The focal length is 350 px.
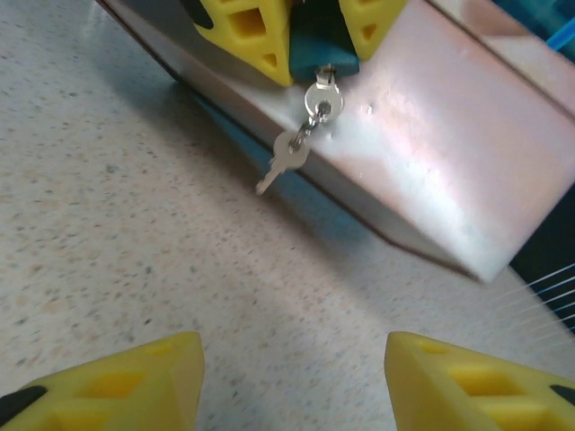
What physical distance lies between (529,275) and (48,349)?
62.7 cm

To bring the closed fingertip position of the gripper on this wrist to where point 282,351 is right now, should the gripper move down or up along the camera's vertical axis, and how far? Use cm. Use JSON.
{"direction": "down", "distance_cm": 4.8}

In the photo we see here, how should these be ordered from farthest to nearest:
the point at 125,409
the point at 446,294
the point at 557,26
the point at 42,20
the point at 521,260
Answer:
the point at 521,260
the point at 557,26
the point at 446,294
the point at 42,20
the point at 125,409

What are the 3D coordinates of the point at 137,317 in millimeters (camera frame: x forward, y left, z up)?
(179, 77, -50)

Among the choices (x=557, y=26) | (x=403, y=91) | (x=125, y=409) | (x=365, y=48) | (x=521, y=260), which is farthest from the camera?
(x=521, y=260)

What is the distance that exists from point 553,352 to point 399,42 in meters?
0.511

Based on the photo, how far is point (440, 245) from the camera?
140 mm

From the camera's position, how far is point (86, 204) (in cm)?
19.7

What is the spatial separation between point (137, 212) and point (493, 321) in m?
0.405

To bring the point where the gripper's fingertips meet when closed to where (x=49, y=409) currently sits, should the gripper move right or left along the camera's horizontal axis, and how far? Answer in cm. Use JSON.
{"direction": "left", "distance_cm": 4.1}

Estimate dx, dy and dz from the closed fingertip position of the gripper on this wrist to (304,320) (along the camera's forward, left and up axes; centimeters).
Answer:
(14.9, -0.9, -3.5)

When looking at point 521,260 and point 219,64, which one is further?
point 521,260

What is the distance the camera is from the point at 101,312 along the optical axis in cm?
17.0

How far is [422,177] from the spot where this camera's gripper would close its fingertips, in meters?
0.086

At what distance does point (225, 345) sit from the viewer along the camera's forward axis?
19.8cm

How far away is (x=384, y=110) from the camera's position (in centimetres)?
13.7

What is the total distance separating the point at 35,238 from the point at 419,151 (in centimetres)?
18.3

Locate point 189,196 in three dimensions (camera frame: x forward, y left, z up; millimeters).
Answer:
(244, 69, 16)

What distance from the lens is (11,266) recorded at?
159mm

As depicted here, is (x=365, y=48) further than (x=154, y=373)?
Yes

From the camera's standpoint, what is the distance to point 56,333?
0.507 ft

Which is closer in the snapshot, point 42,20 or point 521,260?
point 42,20

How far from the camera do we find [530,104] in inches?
5.00

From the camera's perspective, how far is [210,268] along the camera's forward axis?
0.221 metres

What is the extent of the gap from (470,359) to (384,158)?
0.086m

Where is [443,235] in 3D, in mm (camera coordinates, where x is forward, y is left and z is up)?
(139, -61, -7)

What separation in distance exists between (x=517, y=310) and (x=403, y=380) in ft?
1.586
